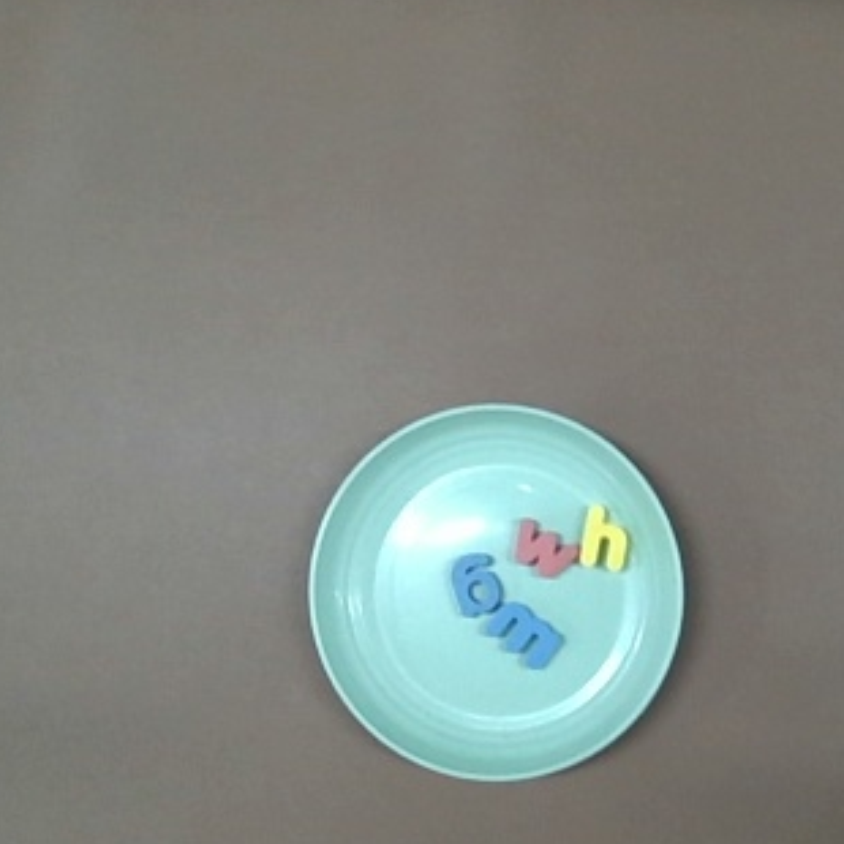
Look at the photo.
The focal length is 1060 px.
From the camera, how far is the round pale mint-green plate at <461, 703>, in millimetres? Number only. 582
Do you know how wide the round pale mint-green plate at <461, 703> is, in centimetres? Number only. 19.9
